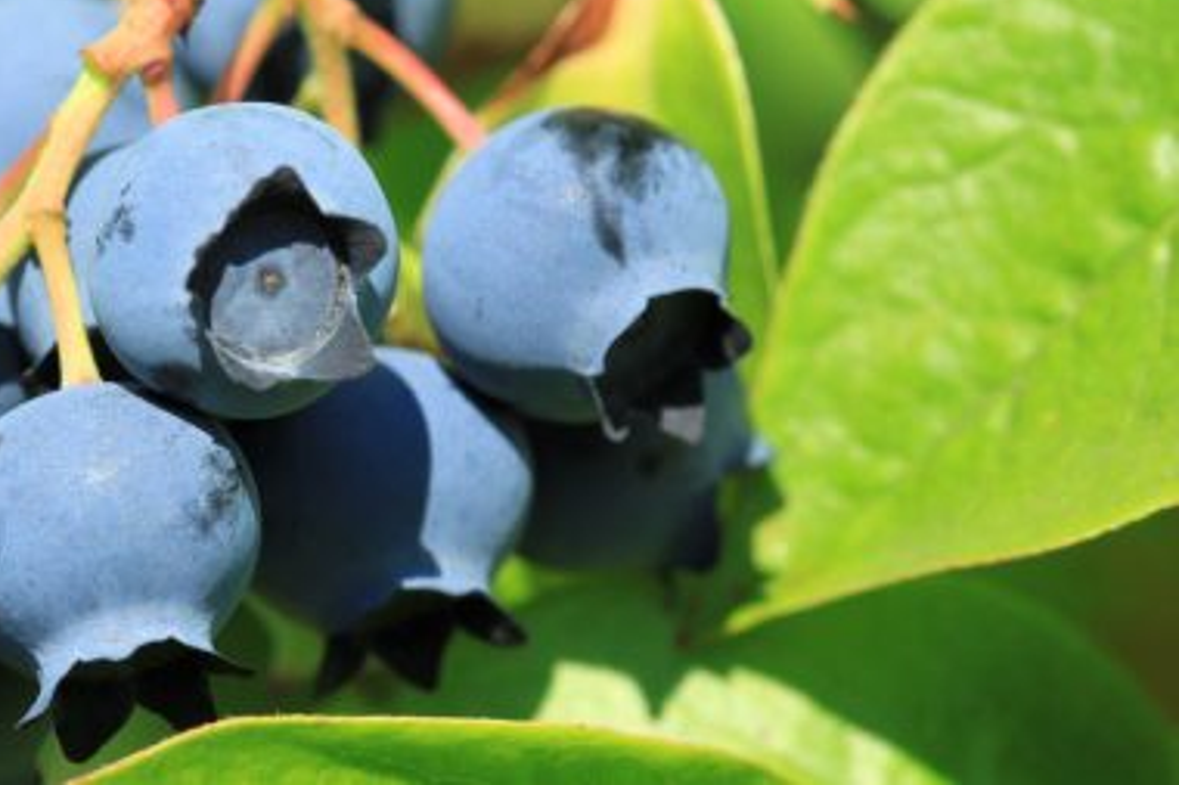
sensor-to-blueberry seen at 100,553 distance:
17 cm
